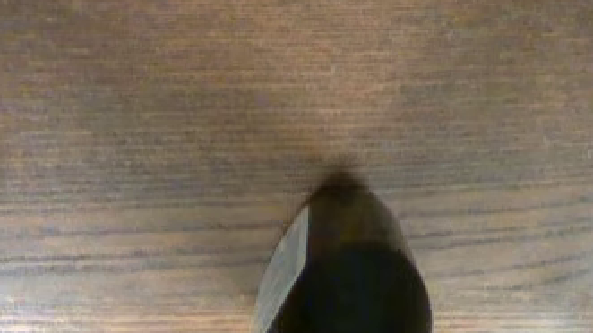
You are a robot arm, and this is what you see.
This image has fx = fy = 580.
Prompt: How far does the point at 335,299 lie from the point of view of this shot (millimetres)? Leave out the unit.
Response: 109

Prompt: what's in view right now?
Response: A brown surface with a wood-like grain and a dark, rounded, tapered object at the bottom edge.

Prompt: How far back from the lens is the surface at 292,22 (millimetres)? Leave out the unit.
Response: 165

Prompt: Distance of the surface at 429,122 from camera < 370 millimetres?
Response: Yes.

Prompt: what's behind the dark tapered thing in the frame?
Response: The dark tapered thing is over a brown, streaky surface that fills the rest of the view.

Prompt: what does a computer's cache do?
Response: It keeps recently or often used data close at hand so it can be fetched faster.

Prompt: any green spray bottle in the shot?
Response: No, none in view.

